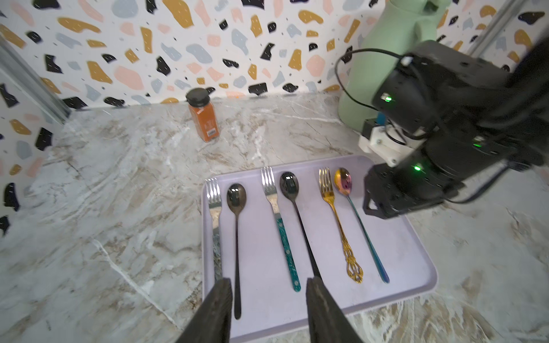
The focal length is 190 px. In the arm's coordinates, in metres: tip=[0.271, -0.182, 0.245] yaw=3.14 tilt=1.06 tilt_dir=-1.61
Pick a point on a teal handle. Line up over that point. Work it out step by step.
Teal handle: pixel (296, 285)
Spot straight below the gripper: (261, 304)
Error right in the image ~ 0.054 m
Error up in the image ~ 0.023 m
Image right, in the arm's axes = (cos(yaw), sin(yaw)) = (cos(3.14), sin(3.14)) = (-1.000, 0.002)
Image up, in the arm's axes = (-sin(yaw), cos(yaw)) = (-0.002, -1.000)
Move = error right * image right + error up * image up = 0.054 * (-1.000, 0.002) + 0.023 * (-0.002, -1.000) = (-0.054, -0.023) m
New position = tip + move = (0.271, -0.182) + (-0.054, -0.023) = (0.217, -0.205) m
Distance to move = sqrt((-0.054)**2 + (-0.023)**2) = 0.059 m
Lined up already (within 0.02 m)? 0.059 >= 0.02, so no
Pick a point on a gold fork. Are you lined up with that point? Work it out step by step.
Gold fork: pixel (355, 273)
Spot straight below the gripper: (261, 304)
Error right in the image ~ 0.153 m
Error up in the image ~ 0.039 m
Image right, in the arm's axes = (cos(yaw), sin(yaw)) = (cos(3.14), sin(3.14)) = (-1.000, 0.002)
Image up, in the arm's axes = (-sin(yaw), cos(yaw)) = (-0.002, -1.000)
Move = error right * image right + error up * image up = 0.153 * (-1.000, 0.002) + 0.039 * (-0.002, -1.000) = (-0.153, -0.039) m
New position = tip + move = (0.271, -0.182) + (-0.153, -0.039) = (0.118, -0.221) m
Distance to move = sqrt((-0.153)**2 + (-0.039)**2) = 0.158 m
Lined up (within 0.02 m)? 0.158 >= 0.02, so no
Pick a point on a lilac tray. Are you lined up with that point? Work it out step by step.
Lilac tray: pixel (273, 305)
Spot straight below the gripper: (261, 304)
Error right in the image ~ 0.019 m
Error up in the image ~ -0.002 m
Image right, in the arm's axes = (cos(yaw), sin(yaw)) = (cos(3.14), sin(3.14)) = (-1.000, 0.002)
Image up, in the arm's axes = (-sin(yaw), cos(yaw)) = (-0.002, -1.000)
Move = error right * image right + error up * image up = 0.019 * (-1.000, 0.002) + (-0.002) * (-0.002, -1.000) = (-0.019, 0.002) m
New position = tip + move = (0.271, -0.182) + (-0.019, 0.002) = (0.252, -0.180) m
Distance to move = sqrt((-0.019)**2 + 0.002**2) = 0.019 m
Lined up (within 0.02 m)? 0.019 < 0.02, so yes
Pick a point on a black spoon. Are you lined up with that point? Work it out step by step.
Black spoon: pixel (237, 192)
Spot straight below the gripper: (261, 304)
Error right in the image ~ -0.050 m
Error up in the image ~ 0.167 m
Image right, in the arm's axes = (cos(yaw), sin(yaw)) = (cos(3.14), sin(3.14)) = (-1.000, 0.002)
Image up, in the arm's axes = (-sin(yaw), cos(yaw)) = (-0.002, -1.000)
Move = error right * image right + error up * image up = -0.050 * (-1.000, 0.002) + 0.167 * (-0.002, -1.000) = (0.050, -0.167) m
New position = tip + move = (0.271, -0.182) + (0.050, -0.167) = (0.321, -0.349) m
Distance to move = sqrt(0.050**2 + (-0.167)**2) = 0.174 m
Lined up (within 0.02 m)? 0.174 >= 0.02, so no
